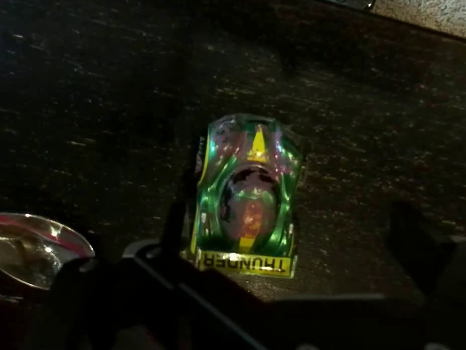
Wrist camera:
Longest side of the toy car — how long?
8.1cm.

How much jaw opening does the toy car require?
Around 4.9cm, I'd say.

The toy car near <240, 219> to the spoon near <28, 245>, how far?
Looks like 12.1cm.

Camera-to-spoon range?
The camera is 20.6cm from the spoon.

